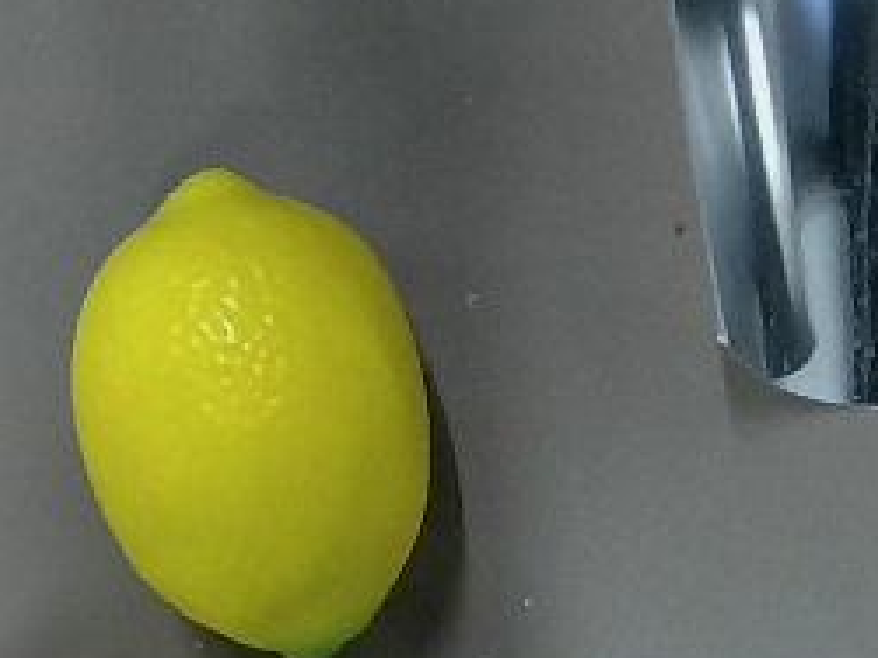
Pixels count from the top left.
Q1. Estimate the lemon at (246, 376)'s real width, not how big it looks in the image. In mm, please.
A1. 69 millimeters

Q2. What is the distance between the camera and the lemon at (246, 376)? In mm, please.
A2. 282 millimeters

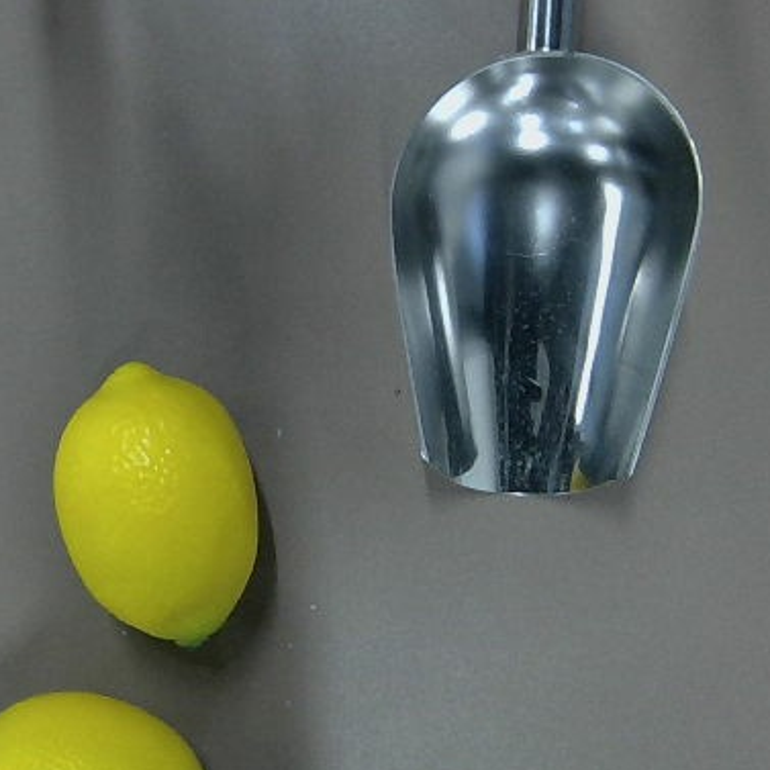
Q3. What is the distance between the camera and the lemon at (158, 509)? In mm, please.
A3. 287 millimeters

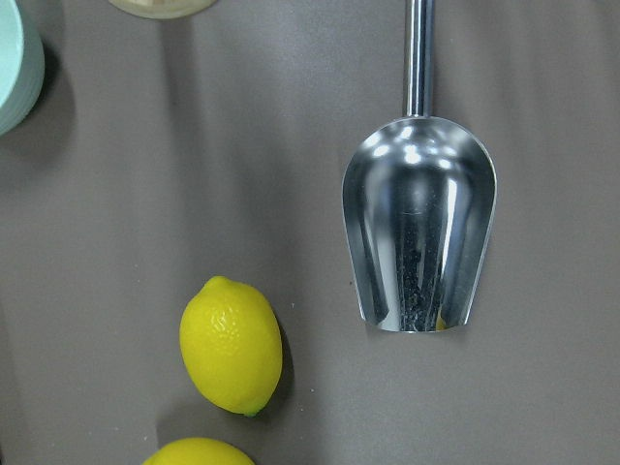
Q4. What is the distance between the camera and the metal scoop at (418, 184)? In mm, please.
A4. 284 millimeters

